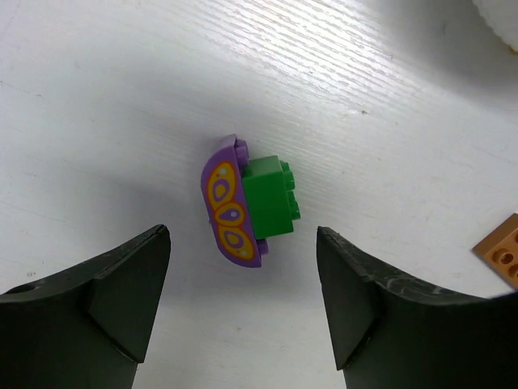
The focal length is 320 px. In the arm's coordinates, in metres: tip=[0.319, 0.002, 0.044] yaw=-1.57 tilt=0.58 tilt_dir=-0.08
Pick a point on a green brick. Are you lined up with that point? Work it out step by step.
Green brick: at (267, 178)
Where the gripper would land: (241, 231)
Gap right in the image ≈ 0.012 m
Gap up in the image ≈ 0.026 m
Image right, in the arm's axes = (cos(yaw), sin(yaw)) = (cos(-1.57), sin(-1.57)) = (0.001, -1.000)
Image up, in the arm's axes = (-sin(yaw), cos(yaw)) = (1.000, 0.001)
Move = gap right * image right + gap up * image up = 0.012 * (0.001, -1.000) + 0.026 * (1.000, 0.001) = (0.026, -0.012) m
New position = tip + move = (0.319, 0.002) + (0.026, -0.012) = (0.345, -0.010) m
Distance to move = sqrt(0.026^2 + (-0.012)^2) = 0.029 m
Lined up (within 0.02 m)? 0.029 >= 0.02, so no
